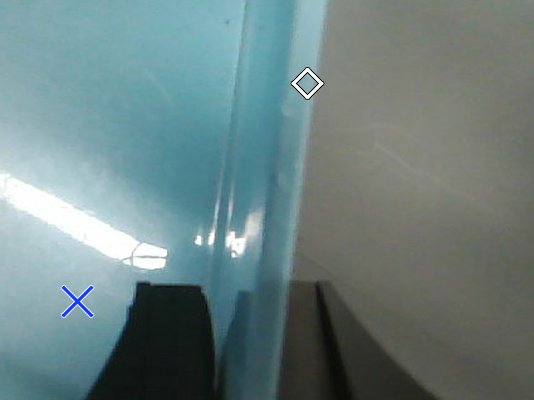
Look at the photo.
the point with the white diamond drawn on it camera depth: 18.1cm
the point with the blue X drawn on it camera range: 19.3cm
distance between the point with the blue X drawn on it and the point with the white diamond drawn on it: 9.8cm
